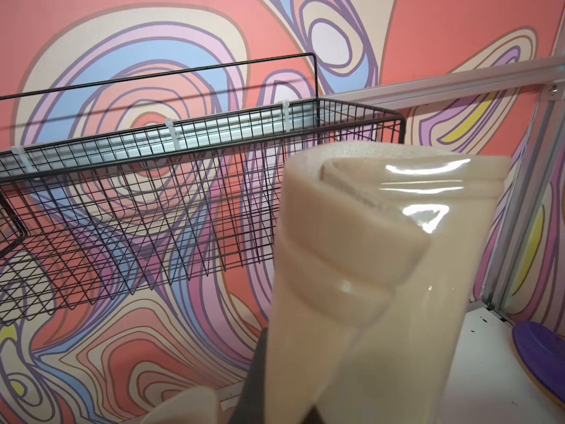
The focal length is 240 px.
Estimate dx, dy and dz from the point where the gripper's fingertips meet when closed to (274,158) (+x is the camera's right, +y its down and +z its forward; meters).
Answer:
(-0.009, -0.124, 0.253)

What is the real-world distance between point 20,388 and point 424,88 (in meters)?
0.748

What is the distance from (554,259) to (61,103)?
821 millimetres

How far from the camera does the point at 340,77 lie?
1.093 feet

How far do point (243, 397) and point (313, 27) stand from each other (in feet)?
1.189

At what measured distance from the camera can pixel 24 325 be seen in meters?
0.340

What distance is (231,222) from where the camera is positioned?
14.59 inches

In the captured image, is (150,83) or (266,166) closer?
(150,83)

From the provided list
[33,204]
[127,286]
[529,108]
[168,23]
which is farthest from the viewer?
[529,108]

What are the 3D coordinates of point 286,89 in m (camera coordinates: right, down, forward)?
(0.004, -0.156, 0.321)

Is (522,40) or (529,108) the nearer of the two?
(522,40)

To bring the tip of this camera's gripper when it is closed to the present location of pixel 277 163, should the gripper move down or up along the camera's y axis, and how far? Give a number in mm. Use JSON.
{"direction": "up", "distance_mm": 117}

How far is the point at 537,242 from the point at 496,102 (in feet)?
0.934

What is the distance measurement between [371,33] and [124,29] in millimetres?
305

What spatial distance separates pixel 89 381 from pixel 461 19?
0.792 m

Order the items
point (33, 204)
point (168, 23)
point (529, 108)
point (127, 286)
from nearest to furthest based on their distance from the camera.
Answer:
1. point (168, 23)
2. point (33, 204)
3. point (127, 286)
4. point (529, 108)

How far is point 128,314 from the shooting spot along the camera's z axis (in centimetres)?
37.8

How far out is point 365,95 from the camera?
0.985 feet

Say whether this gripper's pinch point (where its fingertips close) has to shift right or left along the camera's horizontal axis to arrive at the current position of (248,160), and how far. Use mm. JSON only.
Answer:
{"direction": "left", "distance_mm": 46}

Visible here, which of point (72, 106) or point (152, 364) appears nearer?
point (72, 106)

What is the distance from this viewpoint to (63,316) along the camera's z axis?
13.77 inches

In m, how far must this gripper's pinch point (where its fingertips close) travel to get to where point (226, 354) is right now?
0.431

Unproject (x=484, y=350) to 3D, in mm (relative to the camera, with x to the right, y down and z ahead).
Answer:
(380, 245, 466)

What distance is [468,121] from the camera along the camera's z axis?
40.6 centimetres

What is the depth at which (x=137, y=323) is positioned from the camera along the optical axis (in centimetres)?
38.8

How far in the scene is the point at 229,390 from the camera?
0.469 meters

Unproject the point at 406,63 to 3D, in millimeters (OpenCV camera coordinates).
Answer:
(179, -202, 347)
